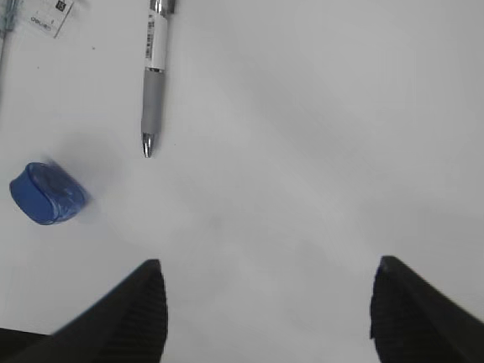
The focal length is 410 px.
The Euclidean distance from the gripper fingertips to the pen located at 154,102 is 0.17 m.
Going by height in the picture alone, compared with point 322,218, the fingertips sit lower.
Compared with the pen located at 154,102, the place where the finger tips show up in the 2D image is lower.
